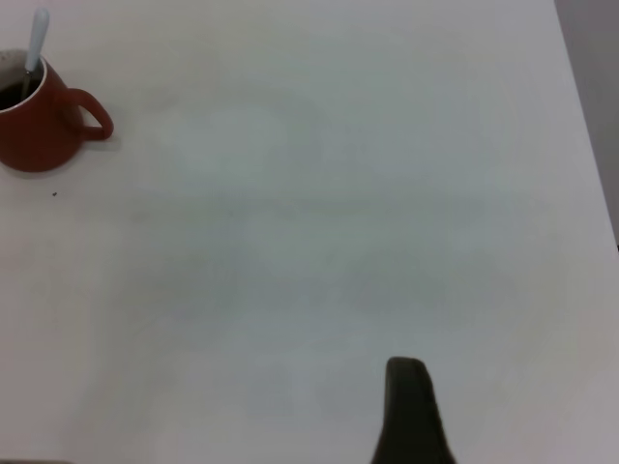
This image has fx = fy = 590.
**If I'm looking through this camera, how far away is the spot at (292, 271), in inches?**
20.8 inches

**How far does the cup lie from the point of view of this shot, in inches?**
21.0 inches

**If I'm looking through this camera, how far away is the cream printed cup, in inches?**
cream printed cup not found

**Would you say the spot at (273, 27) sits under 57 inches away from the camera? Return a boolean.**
true

